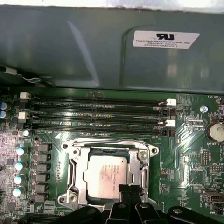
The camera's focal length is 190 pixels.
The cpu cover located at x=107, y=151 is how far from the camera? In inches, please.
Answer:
About 7.6in.
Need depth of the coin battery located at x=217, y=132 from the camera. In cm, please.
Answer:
About 18.7cm.
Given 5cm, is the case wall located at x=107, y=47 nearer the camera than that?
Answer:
No.
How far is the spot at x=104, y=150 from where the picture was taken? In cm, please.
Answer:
About 19.3cm.
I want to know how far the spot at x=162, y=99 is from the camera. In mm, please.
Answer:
About 197mm.
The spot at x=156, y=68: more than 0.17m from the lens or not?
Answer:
No.
